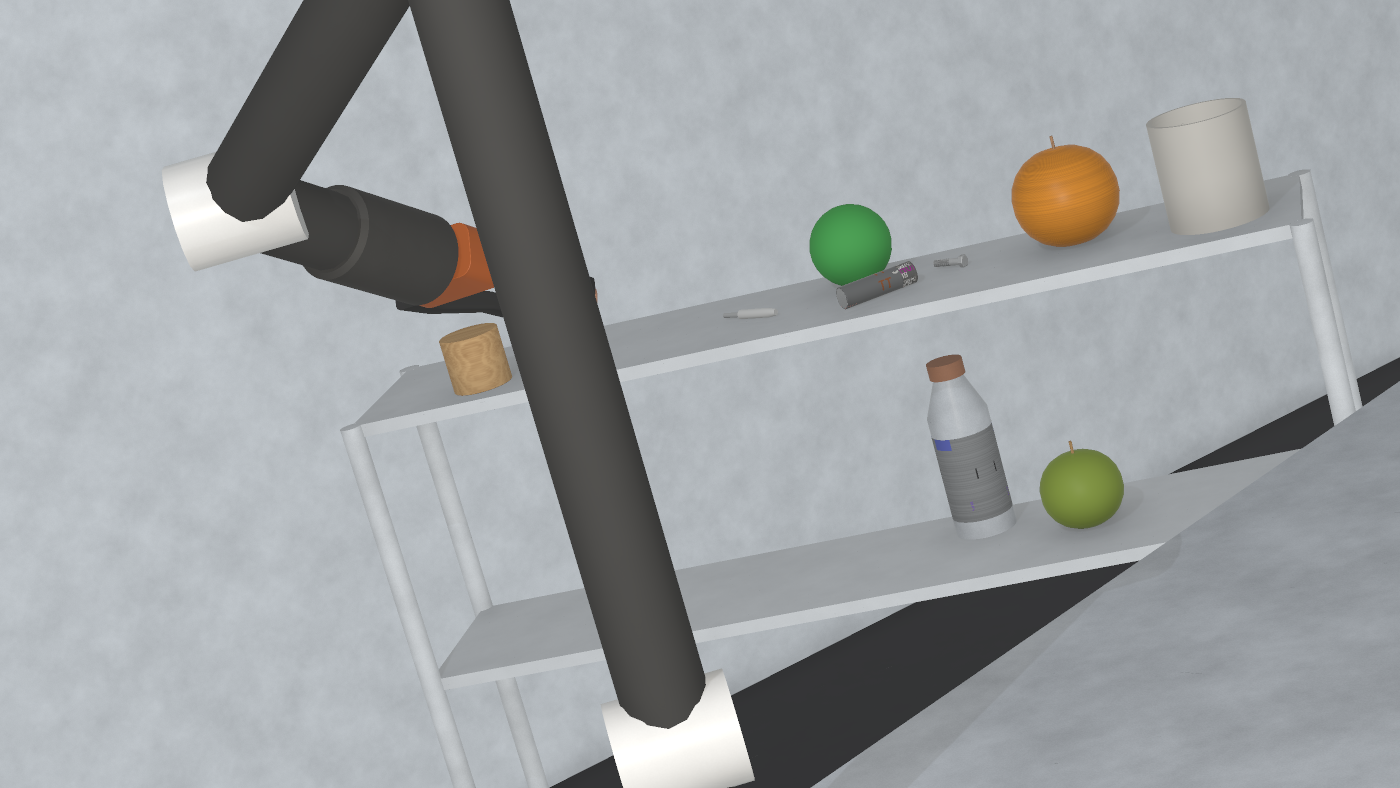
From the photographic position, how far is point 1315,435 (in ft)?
14.68

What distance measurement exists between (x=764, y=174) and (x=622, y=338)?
5.808 ft

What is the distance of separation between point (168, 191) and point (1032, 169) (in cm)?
92.1

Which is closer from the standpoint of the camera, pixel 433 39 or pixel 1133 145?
pixel 433 39

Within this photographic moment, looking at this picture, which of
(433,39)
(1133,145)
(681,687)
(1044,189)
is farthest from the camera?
(1133,145)

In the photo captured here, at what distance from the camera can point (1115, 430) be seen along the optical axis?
14.507 ft

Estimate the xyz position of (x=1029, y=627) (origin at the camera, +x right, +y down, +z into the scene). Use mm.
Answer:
(476, 338, 4000)

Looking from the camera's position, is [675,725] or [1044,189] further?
[1044,189]

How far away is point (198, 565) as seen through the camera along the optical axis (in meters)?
3.60

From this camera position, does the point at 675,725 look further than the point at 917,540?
No

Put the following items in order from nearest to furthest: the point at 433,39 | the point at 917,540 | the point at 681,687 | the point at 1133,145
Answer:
the point at 433,39 → the point at 681,687 → the point at 917,540 → the point at 1133,145

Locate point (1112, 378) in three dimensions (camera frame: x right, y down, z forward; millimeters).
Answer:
(657, -25, 4411)

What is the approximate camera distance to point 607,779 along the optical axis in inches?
152.73

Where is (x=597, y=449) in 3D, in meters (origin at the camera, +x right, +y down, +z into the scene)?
(-0.046, 0.025, 1.252)

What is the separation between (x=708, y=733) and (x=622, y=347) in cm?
98.9

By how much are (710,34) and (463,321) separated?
565mm

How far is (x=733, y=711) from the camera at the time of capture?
1292 millimetres

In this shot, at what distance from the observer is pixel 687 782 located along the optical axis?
4.247 ft

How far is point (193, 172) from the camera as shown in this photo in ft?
4.58

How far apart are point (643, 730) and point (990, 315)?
3029 millimetres

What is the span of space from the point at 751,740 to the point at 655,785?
2.60 metres

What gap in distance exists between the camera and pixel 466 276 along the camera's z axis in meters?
1.52

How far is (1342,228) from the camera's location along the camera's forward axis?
465.7cm
